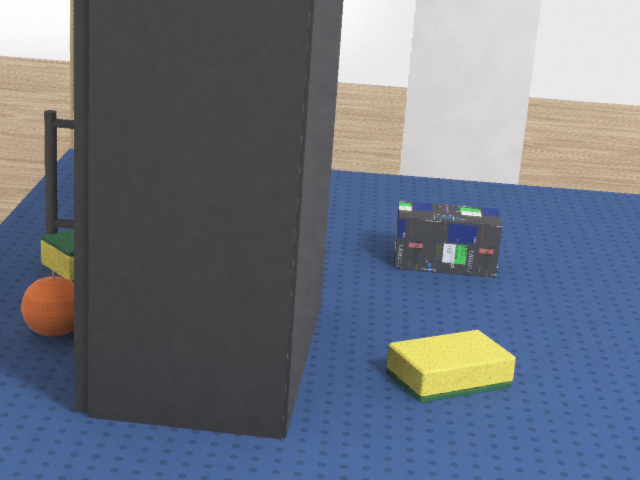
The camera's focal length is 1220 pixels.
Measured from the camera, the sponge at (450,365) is 1230 millimeters away.
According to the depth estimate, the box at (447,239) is 1549 millimeters from the camera.
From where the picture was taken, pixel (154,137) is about 1050 millimeters away.
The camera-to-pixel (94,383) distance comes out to 1137 millimeters.
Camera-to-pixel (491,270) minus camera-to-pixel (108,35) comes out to 536 millimeters.
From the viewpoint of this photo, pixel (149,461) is 1084 millimeters away.
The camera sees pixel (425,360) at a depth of 1237 millimeters.
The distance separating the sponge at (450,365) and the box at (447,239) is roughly 345 millimeters.
